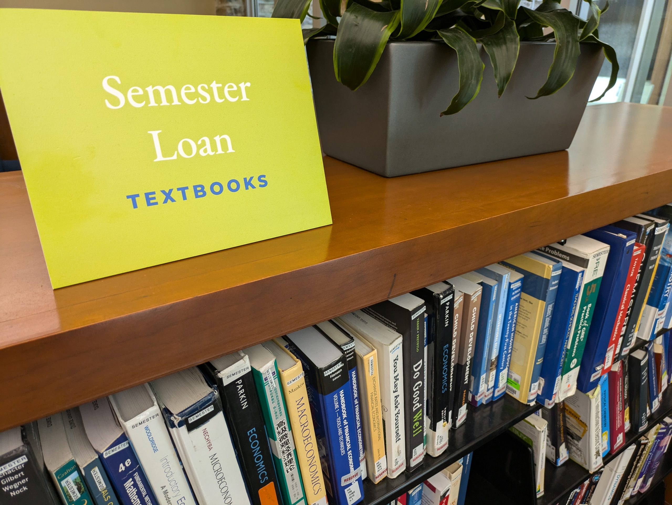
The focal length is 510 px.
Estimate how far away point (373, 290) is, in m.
0.595
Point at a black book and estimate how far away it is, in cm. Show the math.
Pixel: (413, 362)
Edges: (402, 294), (419, 463)
Apparent size = sqrt((419 - 402)^2 + (463 - 294)^2) = 170 px
True size ≈ 24.3 cm
Depth = focal length * true size / apparent size = 510 * 24.3 / 170 = 72.9 cm
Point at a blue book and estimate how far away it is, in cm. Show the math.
Pixel: (606, 302)
Edges: (587, 391), (619, 228)
Apparent size = sqrt((619 - 587)^2 + (391 - 228)^2) = 166 px
True size ≈ 29.6 cm
Depth = focal length * true size / apparent size = 510 * 29.6 / 166 = 90.9 cm
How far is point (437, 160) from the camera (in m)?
0.844
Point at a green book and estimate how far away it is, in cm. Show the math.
Pixel: (586, 304)
Edges: (571, 395), (584, 236)
Apparent size = sqrt((584 - 571)^2 + (395 - 236)^2) = 160 px
True size ≈ 27.4 cm
Depth = focal length * true size / apparent size = 510 * 27.4 / 160 = 87.3 cm
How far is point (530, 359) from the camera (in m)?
0.895
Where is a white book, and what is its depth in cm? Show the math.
Pixel: (387, 383)
Edges: (369, 316), (404, 469)
Apparent size = sqrt((404 - 369)^2 + (469 - 316)^2) = 157 px
True size ≈ 22.6 cm
Depth = focal length * true size / apparent size = 510 * 22.6 / 157 = 73.4 cm
